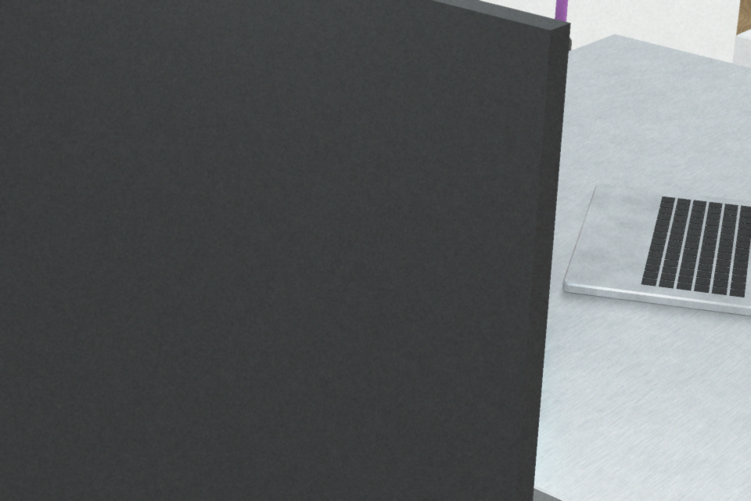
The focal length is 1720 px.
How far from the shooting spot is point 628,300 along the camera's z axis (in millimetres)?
1859

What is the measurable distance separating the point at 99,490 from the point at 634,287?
2.382ft

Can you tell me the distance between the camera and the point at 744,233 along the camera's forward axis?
2006 mm

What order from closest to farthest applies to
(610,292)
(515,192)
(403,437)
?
(515,192) < (403,437) < (610,292)

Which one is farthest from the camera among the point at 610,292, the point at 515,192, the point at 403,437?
the point at 610,292

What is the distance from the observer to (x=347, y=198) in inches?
42.66

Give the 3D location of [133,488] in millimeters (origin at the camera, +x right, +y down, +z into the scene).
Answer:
(-187, 184, 1328)

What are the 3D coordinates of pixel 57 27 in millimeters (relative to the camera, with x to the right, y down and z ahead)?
(-226, -159, 1220)

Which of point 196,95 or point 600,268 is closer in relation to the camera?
point 196,95

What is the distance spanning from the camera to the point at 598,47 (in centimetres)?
270.4

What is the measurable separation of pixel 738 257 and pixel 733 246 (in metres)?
0.033

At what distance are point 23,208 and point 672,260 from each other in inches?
34.13

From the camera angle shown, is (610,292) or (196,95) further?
(610,292)

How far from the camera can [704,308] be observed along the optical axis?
6.040ft

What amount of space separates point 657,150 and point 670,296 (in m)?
0.480

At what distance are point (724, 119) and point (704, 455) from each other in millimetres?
942

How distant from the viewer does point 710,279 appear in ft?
6.186

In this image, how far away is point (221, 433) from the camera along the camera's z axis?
123.6 centimetres

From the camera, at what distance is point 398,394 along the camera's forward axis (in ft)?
3.630

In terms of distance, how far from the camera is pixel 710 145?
2313 millimetres

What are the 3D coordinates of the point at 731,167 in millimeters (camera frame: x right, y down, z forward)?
(465, -109, 2240)

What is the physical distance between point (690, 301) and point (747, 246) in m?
0.168
